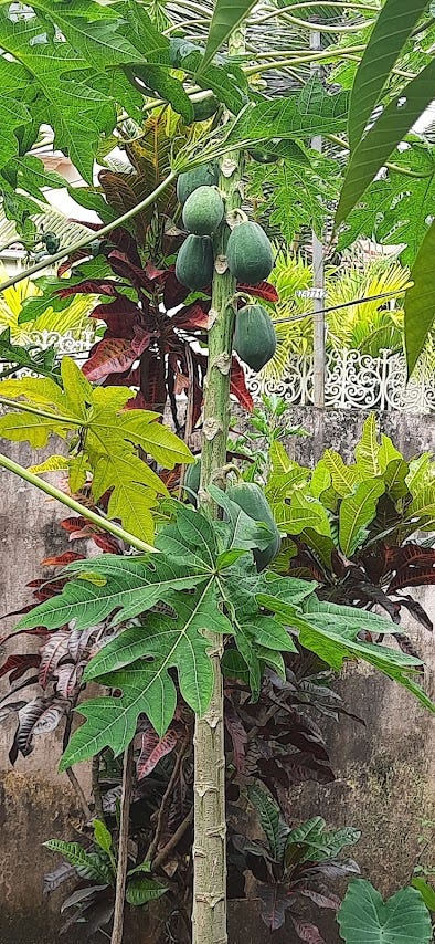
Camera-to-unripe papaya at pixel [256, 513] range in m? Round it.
3.2 m.
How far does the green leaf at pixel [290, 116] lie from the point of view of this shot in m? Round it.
3.0 m.
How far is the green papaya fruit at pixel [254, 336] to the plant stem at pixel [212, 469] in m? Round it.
0.3 m.
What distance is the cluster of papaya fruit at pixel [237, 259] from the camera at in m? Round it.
3.1 m.
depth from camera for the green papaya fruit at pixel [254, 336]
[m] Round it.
3.2 m.
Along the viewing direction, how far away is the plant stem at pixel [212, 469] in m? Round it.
3.2 m.
